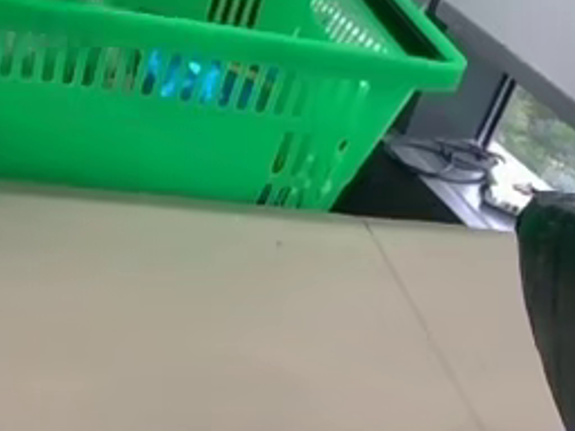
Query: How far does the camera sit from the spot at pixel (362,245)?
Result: 57.2 centimeters.
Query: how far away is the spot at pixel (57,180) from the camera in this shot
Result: 53.9 centimeters.
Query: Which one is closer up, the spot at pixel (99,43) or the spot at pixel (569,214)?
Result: The spot at pixel (569,214).
